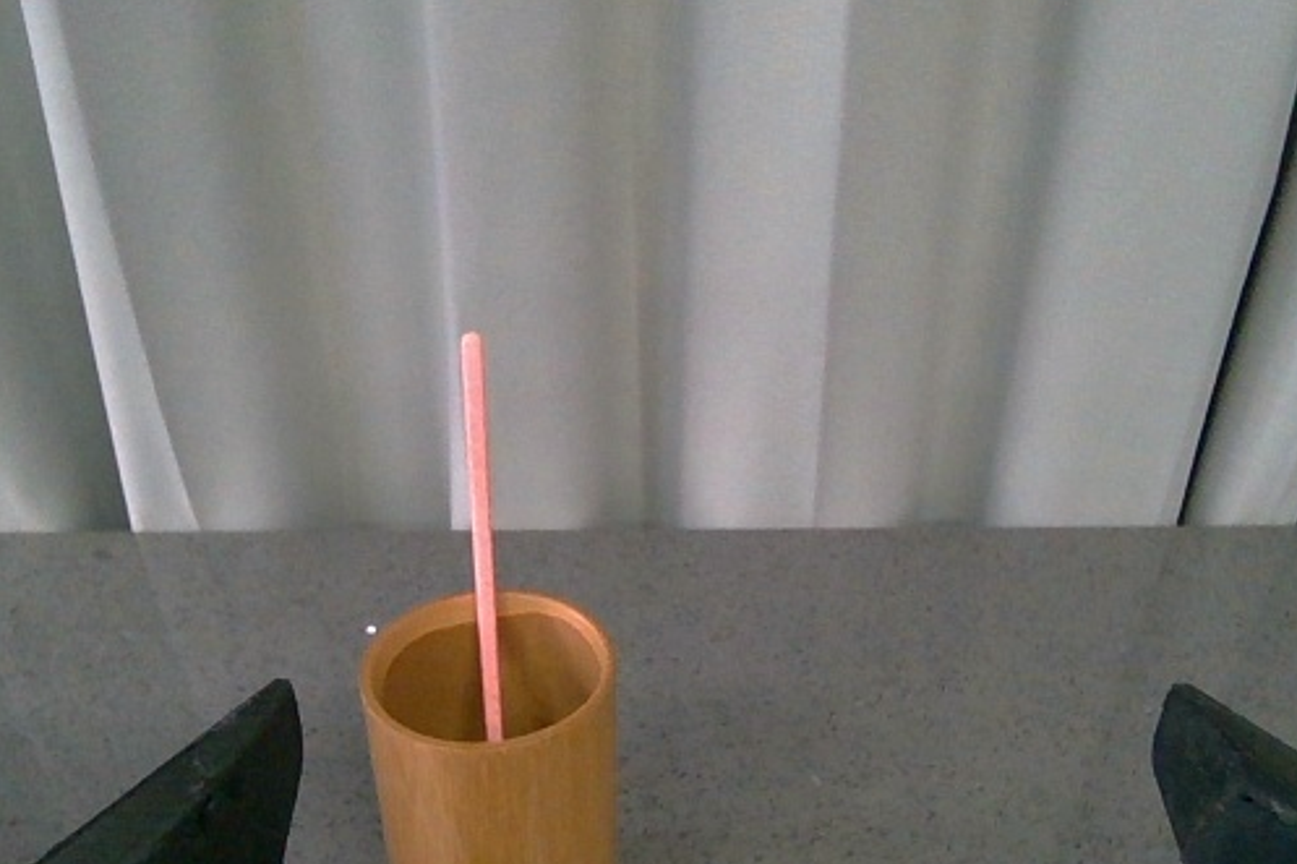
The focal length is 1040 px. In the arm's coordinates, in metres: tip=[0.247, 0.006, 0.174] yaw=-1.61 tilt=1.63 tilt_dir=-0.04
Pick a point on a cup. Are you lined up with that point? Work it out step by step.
Cup: at (497, 828)
Going straight down, the gripper lands: below the image
Error right in the image ≈ -0.052 m
Error up in the image ≈ 0.158 m
Image right, in the arm's axes = (cos(yaw), sin(yaw)) = (cos(-1.61), sin(-1.61)) = (-0.039, -0.999)
Image up, in the arm's axes = (-sin(yaw), cos(yaw)) = (0.999, -0.039)
Move = error right · image right + error up · image up = -0.052 · (-0.039, -0.999) + 0.158 · (0.999, -0.039) = (0.160, 0.046) m
New position = tip + move = (0.247, 0.006) + (0.160, 0.046) = (0.407, 0.052) m
Length of the move = √(0.160² + 0.046²) = 0.166 m
Lined up (within 0.02 m)? 0.166 ≥ 0.02, so no
